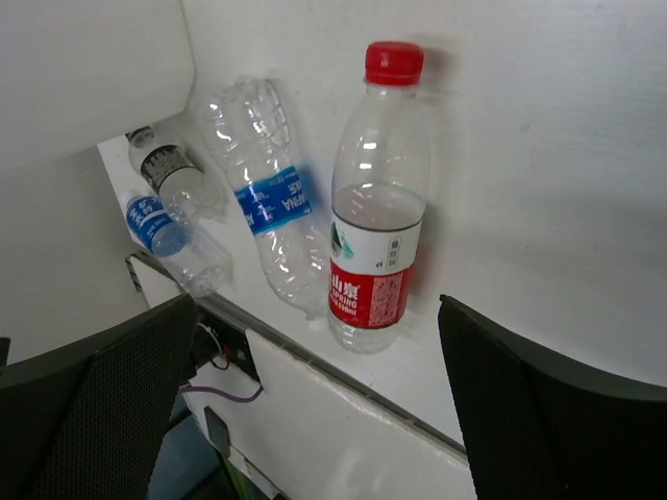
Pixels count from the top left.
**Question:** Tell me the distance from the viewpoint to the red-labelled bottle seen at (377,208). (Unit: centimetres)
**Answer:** 25.3 centimetres

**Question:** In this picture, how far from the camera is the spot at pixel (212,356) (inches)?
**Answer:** 26.3 inches

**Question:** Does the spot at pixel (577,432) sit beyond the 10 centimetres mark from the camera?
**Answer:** No

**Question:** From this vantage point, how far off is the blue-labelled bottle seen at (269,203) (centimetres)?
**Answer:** 33.3 centimetres

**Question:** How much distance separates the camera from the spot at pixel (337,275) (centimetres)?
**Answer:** 29.3 centimetres

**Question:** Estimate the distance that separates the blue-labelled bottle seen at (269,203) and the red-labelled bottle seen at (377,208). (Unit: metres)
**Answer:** 0.114 metres

